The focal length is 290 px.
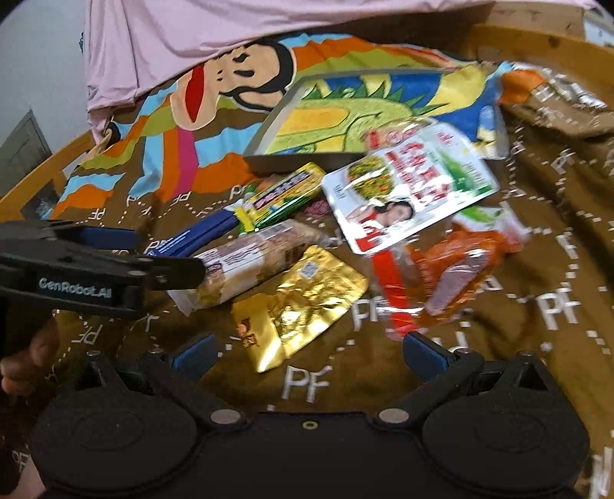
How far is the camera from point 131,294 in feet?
0.323

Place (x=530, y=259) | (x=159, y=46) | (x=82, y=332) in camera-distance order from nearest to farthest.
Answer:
1. (x=530, y=259)
2. (x=82, y=332)
3. (x=159, y=46)

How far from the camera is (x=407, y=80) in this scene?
418 mm

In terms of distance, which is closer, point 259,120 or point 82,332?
point 82,332

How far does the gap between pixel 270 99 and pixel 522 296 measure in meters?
0.535

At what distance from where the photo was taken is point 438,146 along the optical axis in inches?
9.75

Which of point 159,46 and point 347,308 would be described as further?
point 159,46

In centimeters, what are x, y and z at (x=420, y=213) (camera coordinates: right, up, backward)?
(9.9, 4.6, -24.2)

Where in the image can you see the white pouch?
[406,191]

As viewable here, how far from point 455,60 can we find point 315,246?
52.3cm

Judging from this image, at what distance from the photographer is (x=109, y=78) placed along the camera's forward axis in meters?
0.578

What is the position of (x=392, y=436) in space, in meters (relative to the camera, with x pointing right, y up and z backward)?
(0.017, -0.035, -0.050)

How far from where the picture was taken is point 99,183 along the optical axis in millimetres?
445

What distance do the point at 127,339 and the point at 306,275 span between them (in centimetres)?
16.6

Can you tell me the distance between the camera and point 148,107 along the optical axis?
59.7 centimetres

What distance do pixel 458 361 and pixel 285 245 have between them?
184 millimetres

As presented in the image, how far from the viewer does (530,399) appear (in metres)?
0.051

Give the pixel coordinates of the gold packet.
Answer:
[302, 303]

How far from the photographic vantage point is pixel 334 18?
19.31 inches
